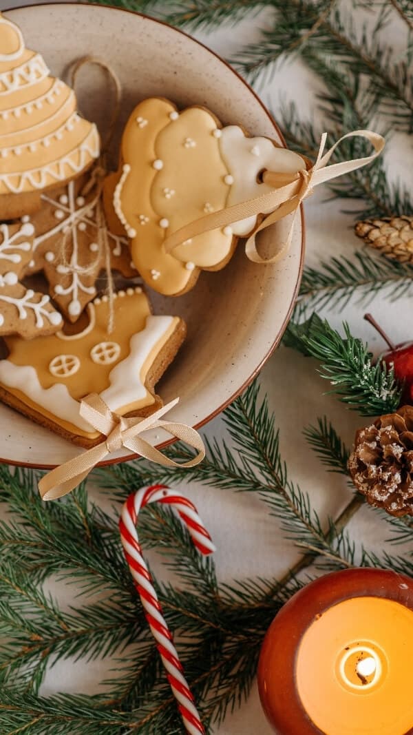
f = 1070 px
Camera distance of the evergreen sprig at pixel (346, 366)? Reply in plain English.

Measured from the camera, the evergreen sprig at pixel (346, 366) is 49.2 cm away.

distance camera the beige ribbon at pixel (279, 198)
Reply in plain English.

The beige ribbon at pixel (279, 198) appears at a camera distance of 48.0 cm.

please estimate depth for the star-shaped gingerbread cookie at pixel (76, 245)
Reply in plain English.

In camera coordinates, the star-shaped gingerbread cookie at pixel (76, 245) has a depth of 52.9 cm.

